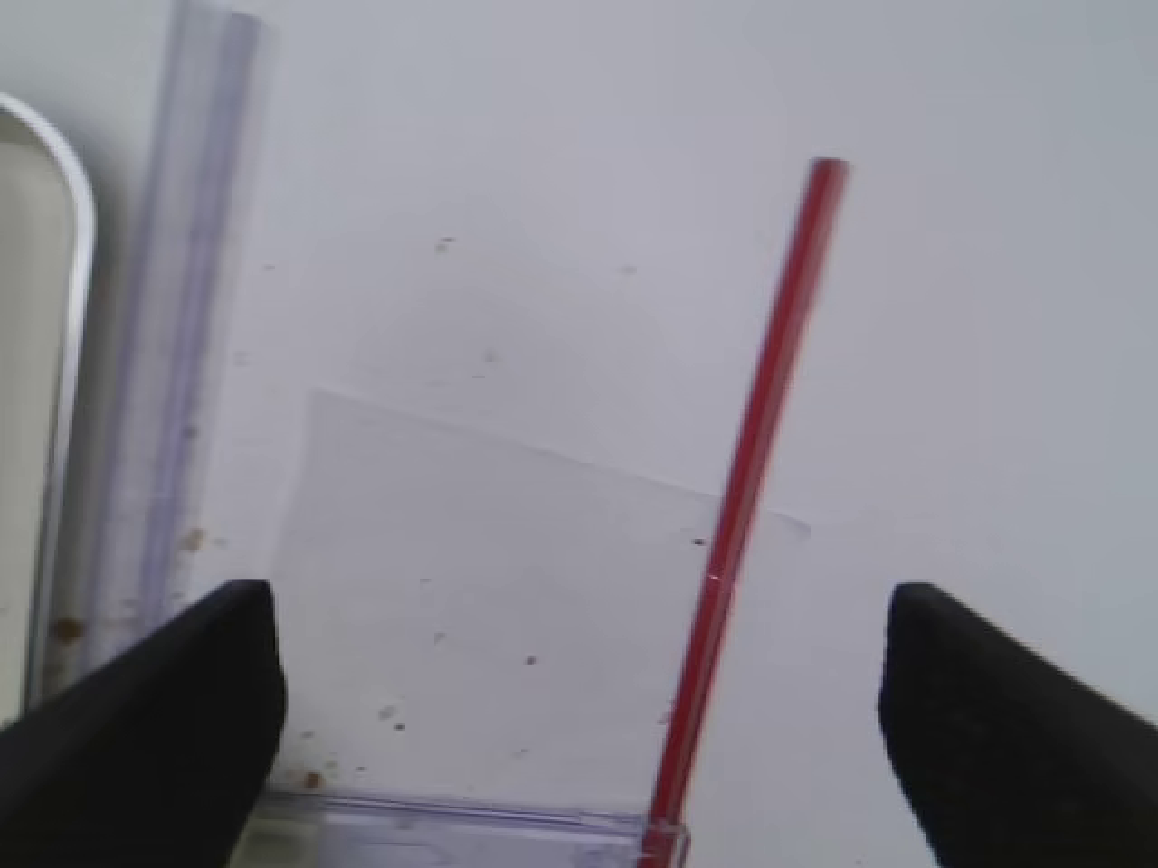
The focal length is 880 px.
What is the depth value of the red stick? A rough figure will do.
Approximately 260mm
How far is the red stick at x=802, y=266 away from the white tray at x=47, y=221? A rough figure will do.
Approximately 205mm
